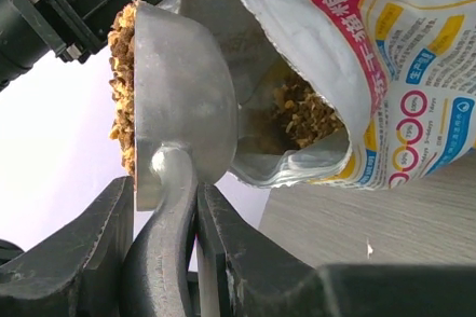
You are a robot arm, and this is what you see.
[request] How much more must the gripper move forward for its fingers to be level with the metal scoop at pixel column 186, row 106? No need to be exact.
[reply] 3 centimeters
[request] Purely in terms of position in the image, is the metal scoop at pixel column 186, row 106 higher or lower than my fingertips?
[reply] higher
